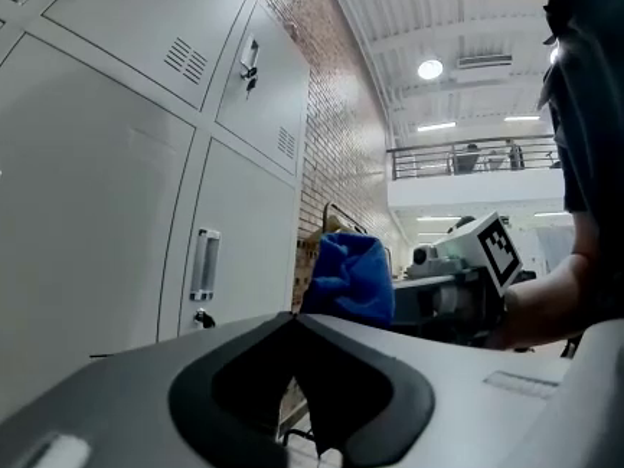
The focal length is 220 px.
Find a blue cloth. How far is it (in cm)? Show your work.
Location: (350, 277)
Edges: (313, 269), (392, 284)
Size in pixels = sqrt((392 - 313)^2 + (284 - 269)^2) = 80 px
True size ≈ 5.5 cm
Distance from the camera = focal length * true size / size in pixels = 220 * 5.5 / 80 = 15.1 cm
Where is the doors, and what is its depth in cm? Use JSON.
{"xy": [91, 190], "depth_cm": 18.5}
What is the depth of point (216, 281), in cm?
32.5
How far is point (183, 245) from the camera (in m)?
0.281
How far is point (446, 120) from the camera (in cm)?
457.5
